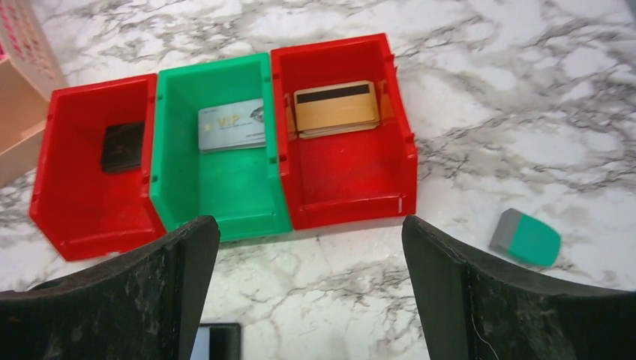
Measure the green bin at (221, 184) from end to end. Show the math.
Physical size ≈ 18.4 cm
Endpoints: (201, 64), (224, 241)
Size in the image = √((224 - 201)² + (241 - 64)²) = 178 px
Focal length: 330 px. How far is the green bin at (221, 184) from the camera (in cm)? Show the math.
Distance = focal length × physical size / size in the image = 330 × 18.4 / 178 = 34.1 cm
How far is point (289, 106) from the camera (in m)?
0.338
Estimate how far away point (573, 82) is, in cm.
37.1
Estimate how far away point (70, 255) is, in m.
0.328
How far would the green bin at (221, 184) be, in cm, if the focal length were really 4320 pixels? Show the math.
Distance = focal length × physical size / size in the image = 4320 × 18.4 / 178 = 446.6 cm
